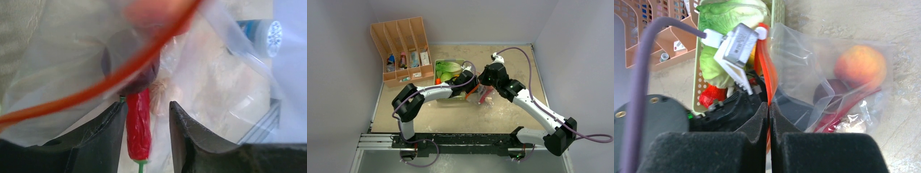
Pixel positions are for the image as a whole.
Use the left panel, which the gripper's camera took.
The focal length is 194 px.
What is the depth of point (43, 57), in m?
0.172
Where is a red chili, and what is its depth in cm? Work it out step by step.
Location: (138, 125)
Endpoints: (127, 134), (150, 133)
Size in the image = √((150 - 127)² + (134 - 133)²) = 23 px
Physical size ≈ 2.4 cm
Depth = focal length · physical size / size in the image = 194 · 2.4 / 23 = 20.2 cm
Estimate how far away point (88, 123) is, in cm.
9.8
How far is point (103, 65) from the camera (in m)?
0.204
